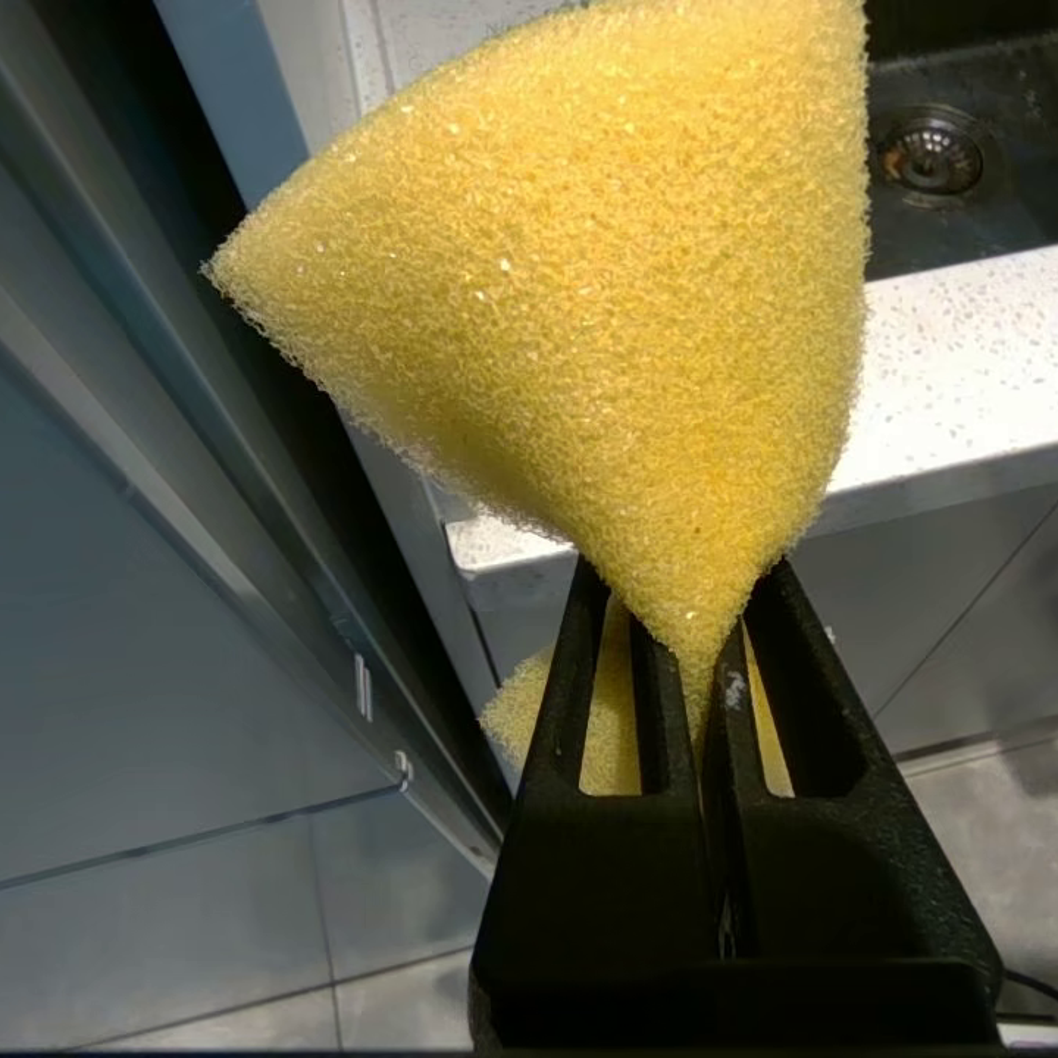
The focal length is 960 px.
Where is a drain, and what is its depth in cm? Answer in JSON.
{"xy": [932, 149], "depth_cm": 78.2}
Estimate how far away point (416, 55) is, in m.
0.532
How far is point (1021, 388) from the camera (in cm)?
40.5
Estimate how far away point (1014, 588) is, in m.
0.564
